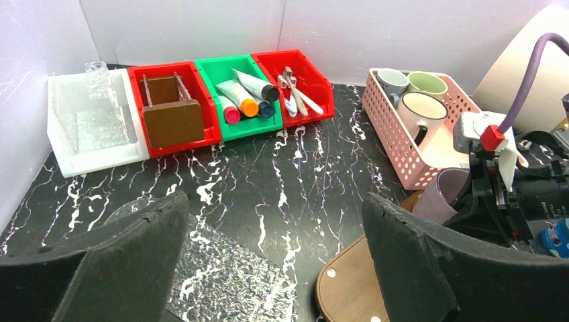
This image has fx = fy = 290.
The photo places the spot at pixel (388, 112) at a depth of 570 mm.
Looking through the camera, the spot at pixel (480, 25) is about 673 mm away.
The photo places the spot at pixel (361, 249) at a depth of 410 mm.
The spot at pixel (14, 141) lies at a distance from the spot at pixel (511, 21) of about 1006 mm.
